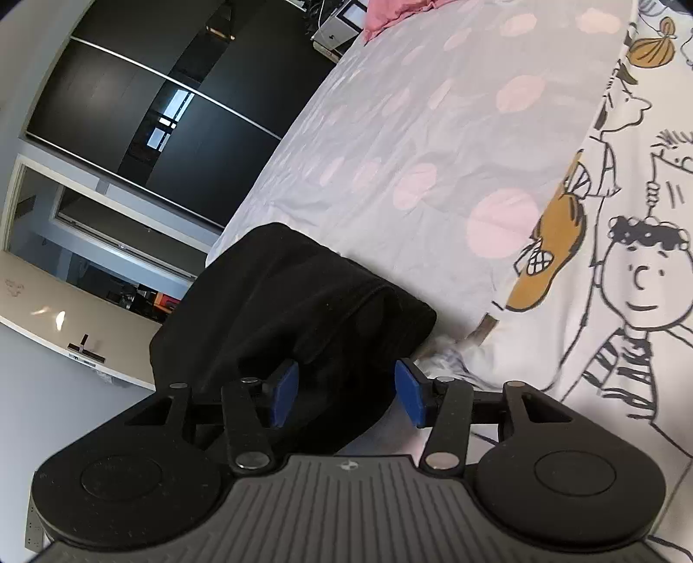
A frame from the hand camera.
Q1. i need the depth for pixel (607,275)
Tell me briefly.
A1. From the lens, pixel (607,275) is about 16.4cm away.

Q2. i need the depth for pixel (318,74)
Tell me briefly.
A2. From the lens, pixel (318,74) is about 185.5cm away.

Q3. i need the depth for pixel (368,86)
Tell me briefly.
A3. From the lens, pixel (368,86) is about 73.0cm away.

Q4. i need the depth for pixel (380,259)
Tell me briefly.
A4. From the lens, pixel (380,259) is about 39.8cm away.

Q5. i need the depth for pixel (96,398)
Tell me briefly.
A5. From the lens, pixel (96,398) is about 134.5cm away.

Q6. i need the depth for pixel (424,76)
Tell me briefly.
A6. From the lens, pixel (424,76) is about 51.0cm away.

